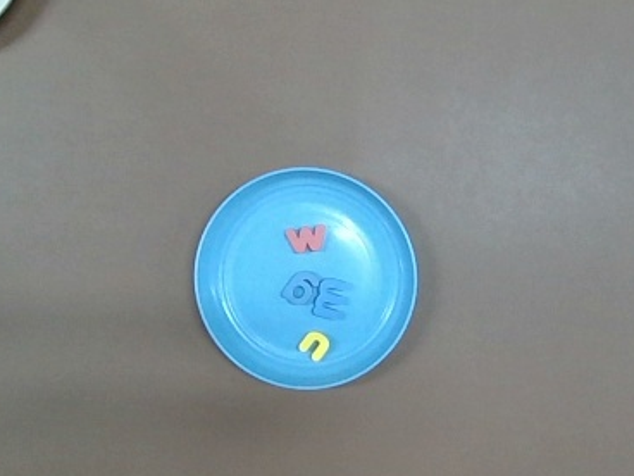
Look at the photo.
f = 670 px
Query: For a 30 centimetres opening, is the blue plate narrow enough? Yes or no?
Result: yes
